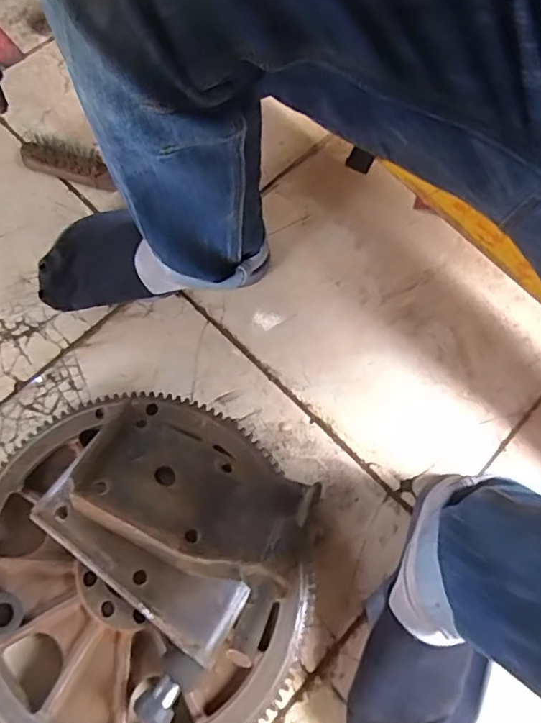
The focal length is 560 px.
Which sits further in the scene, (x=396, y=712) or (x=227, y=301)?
(x=227, y=301)

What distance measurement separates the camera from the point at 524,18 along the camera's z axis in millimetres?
325

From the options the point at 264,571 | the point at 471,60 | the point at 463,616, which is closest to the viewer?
the point at 471,60

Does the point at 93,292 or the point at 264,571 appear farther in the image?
the point at 93,292

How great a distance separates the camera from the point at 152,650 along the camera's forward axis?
49.7 cm

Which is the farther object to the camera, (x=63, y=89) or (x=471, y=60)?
(x=63, y=89)

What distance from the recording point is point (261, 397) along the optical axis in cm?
62.2

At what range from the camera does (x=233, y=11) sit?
242 millimetres

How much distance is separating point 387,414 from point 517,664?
313 millimetres

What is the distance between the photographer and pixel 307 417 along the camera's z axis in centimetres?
62.0

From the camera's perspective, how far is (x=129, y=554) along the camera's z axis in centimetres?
48.5

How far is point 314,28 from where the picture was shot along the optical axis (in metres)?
0.265

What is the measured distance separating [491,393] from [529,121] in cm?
35.7

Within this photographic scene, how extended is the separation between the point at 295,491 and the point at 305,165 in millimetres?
430

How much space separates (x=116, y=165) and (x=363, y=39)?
183 mm

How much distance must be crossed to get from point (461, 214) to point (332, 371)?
0.210 metres

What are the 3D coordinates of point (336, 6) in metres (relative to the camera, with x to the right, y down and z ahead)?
(0.030, -0.170, 0.259)

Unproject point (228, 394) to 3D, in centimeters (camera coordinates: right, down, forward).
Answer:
(-5.0, 3.4, 62.0)

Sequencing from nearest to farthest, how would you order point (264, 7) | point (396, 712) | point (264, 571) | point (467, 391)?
point (264, 7) < point (264, 571) < point (396, 712) < point (467, 391)

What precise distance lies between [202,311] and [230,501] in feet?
0.777

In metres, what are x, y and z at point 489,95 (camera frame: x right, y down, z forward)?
(0.128, -0.160, 0.339)

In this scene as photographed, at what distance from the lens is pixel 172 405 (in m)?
0.564

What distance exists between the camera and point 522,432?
25.52 inches
